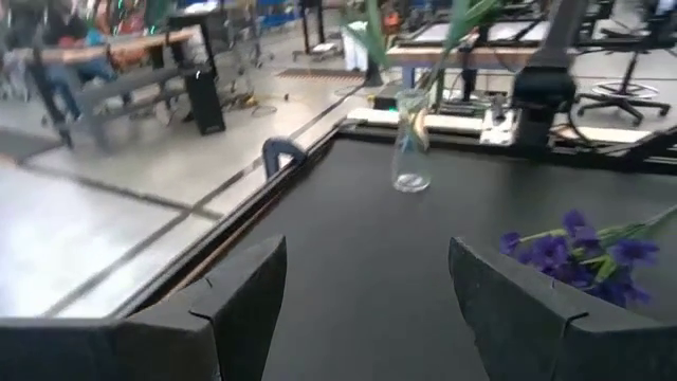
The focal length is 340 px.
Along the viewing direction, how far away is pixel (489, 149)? 607 millimeters
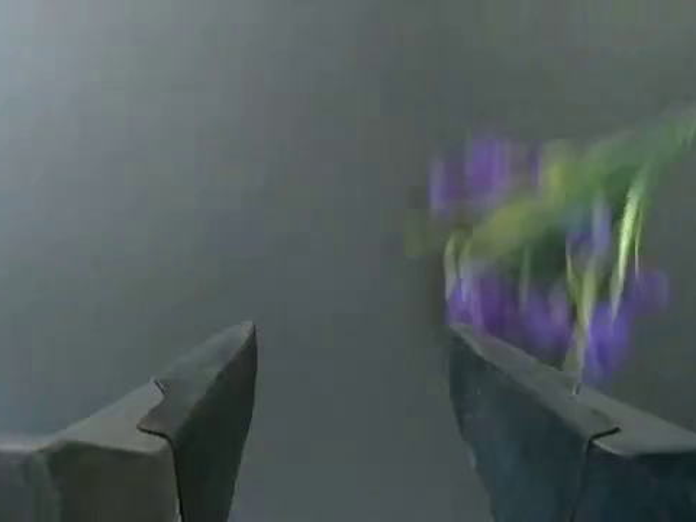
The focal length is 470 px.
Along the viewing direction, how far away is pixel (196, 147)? 308 millimeters
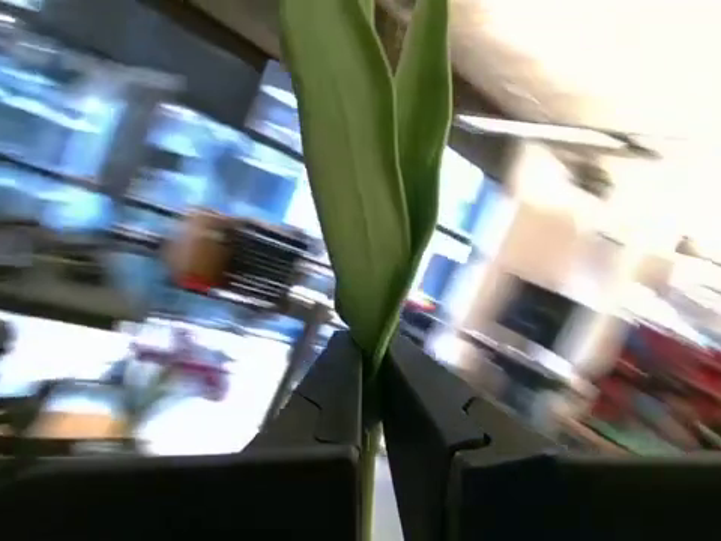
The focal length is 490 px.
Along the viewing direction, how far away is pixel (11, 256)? 979 millimeters
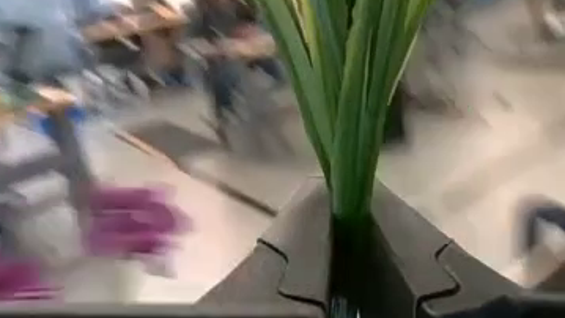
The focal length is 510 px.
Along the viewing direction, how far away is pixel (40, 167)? 2986 millimeters
